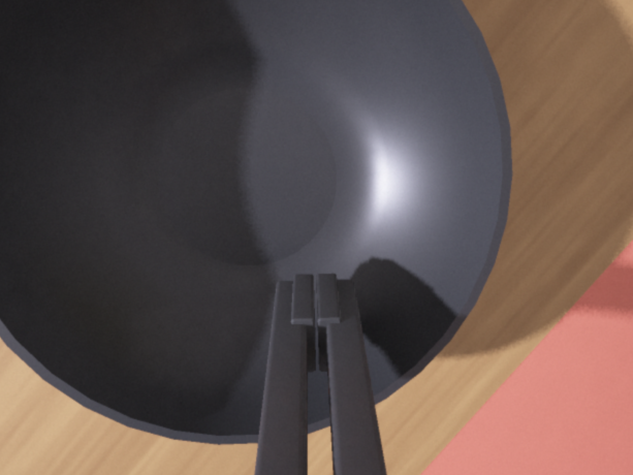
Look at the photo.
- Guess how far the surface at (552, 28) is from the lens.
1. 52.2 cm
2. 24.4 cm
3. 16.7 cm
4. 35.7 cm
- 3
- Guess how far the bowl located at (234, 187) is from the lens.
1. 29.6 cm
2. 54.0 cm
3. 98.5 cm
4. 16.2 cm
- 4
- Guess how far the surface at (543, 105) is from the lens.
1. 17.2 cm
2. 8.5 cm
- 1
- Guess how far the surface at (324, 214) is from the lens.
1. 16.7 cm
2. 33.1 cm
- 1
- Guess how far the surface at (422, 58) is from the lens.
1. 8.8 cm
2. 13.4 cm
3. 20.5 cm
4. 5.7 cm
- 2
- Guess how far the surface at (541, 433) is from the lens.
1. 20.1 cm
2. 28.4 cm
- 1
